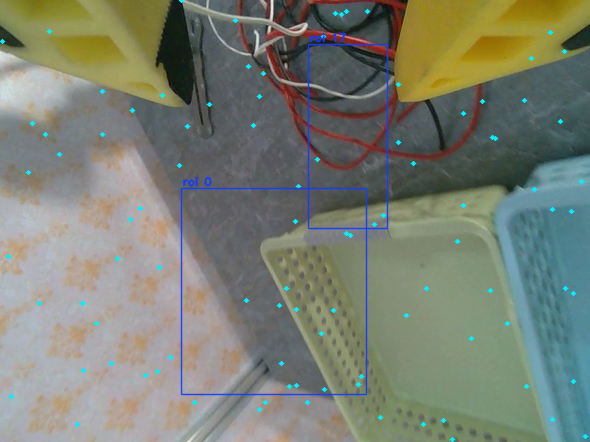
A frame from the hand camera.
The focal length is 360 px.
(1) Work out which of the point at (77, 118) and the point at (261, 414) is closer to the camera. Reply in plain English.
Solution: the point at (77, 118)
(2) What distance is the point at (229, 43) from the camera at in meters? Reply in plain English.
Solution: Roughly 0.360 metres.
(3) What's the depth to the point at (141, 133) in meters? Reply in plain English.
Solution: Somewhere near 0.600 metres.
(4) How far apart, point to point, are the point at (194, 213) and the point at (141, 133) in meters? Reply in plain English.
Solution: That's roughly 0.173 metres.
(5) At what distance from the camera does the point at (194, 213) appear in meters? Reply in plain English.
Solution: About 0.559 metres from the camera.
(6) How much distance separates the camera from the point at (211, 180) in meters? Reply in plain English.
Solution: It's roughly 0.491 metres from the lens.
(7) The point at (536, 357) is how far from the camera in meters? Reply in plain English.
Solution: 0.222 metres from the camera.
